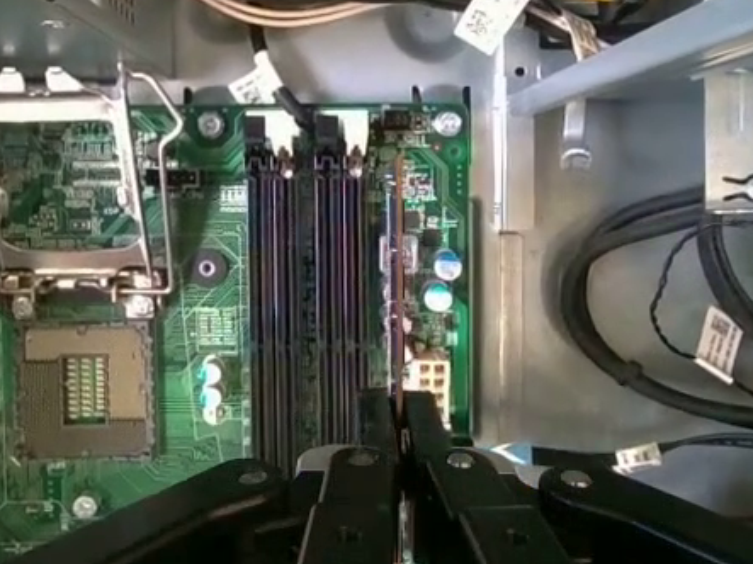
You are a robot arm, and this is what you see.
the open processor socket real width (millimetres) ... 40
the ram at [396, 265] / the open processor socket at [87, 383] distance (millimetres) ... 100
